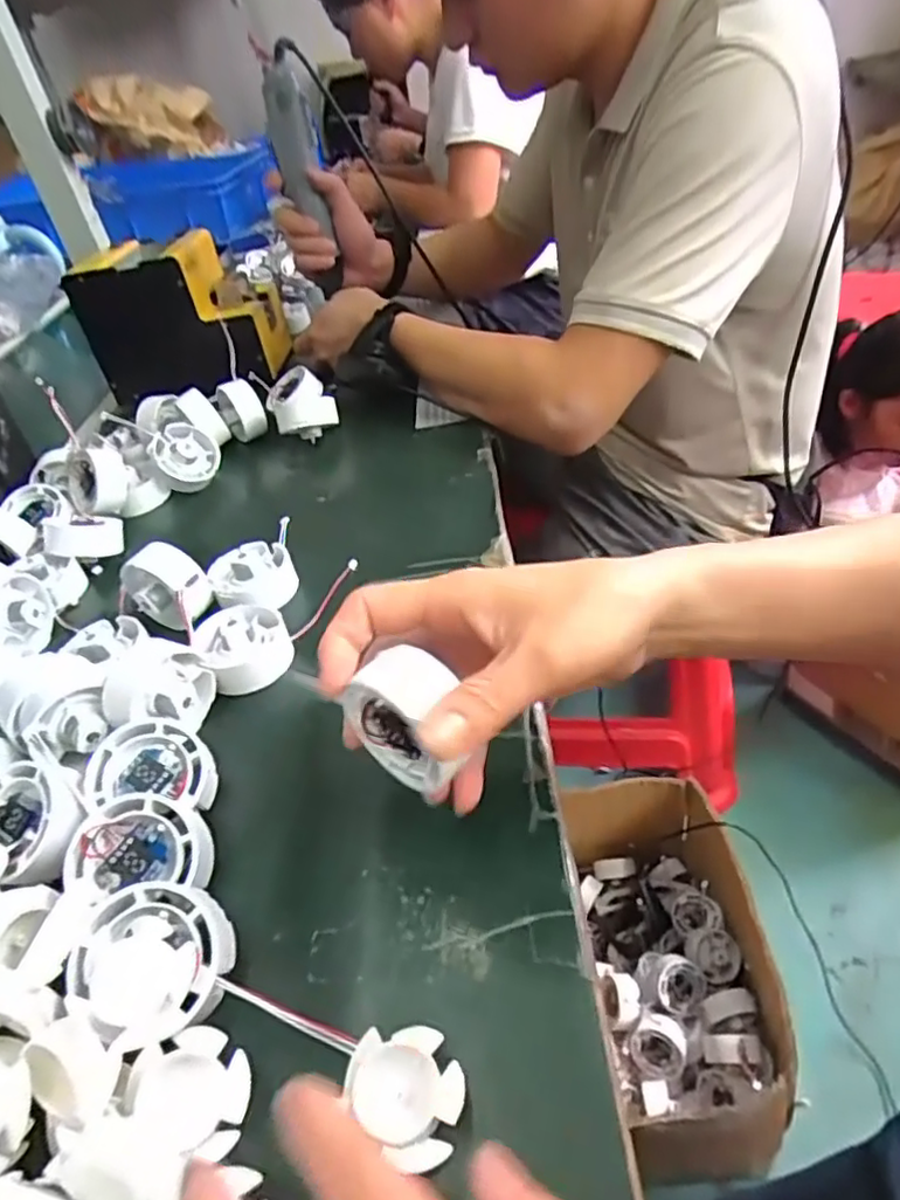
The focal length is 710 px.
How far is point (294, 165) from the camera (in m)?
0.677
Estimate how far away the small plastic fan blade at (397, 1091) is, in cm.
23.6
